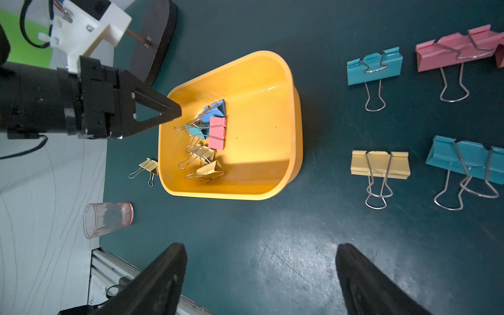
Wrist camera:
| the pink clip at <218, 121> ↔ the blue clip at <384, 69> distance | 23.7 cm |
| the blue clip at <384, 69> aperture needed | 2.8 cm |
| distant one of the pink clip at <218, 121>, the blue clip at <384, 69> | the pink clip |
